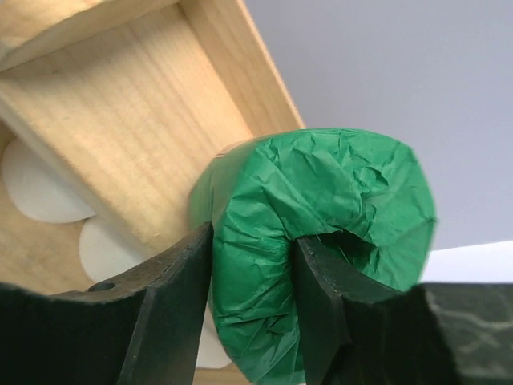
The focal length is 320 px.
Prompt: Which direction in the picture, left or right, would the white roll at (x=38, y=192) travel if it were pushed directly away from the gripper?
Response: left

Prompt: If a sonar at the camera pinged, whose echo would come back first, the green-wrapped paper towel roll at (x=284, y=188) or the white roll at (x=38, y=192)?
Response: the green-wrapped paper towel roll

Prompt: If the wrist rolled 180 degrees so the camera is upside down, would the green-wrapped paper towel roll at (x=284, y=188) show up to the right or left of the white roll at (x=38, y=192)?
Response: left

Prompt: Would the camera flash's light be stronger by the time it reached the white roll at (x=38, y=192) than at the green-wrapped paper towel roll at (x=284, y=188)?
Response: no

